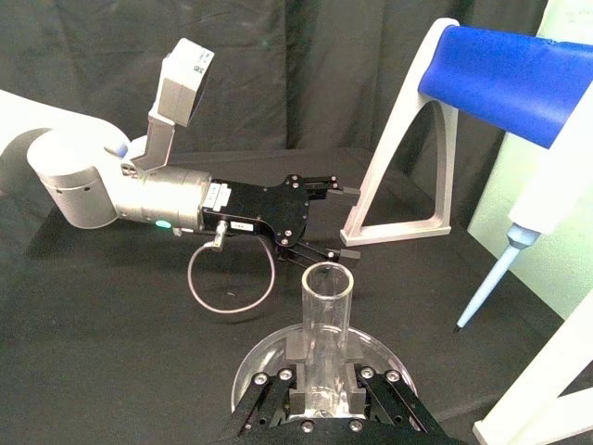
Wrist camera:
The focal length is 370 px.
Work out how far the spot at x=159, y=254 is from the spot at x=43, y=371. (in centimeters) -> 17.6 centimeters
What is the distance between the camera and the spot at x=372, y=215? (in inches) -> 22.8 inches
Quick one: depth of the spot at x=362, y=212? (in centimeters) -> 47.7 centimeters
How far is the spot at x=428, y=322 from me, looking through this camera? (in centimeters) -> 39.2 centimeters
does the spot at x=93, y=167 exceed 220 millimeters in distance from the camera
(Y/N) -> Y
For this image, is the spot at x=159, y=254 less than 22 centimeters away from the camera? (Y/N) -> N
